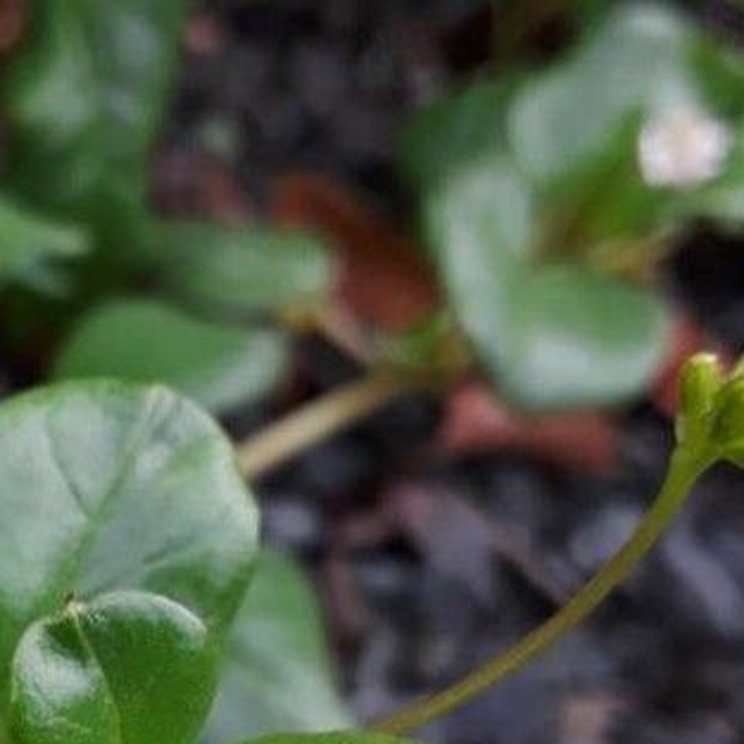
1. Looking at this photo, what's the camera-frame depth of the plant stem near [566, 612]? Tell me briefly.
Close to 171 mm.
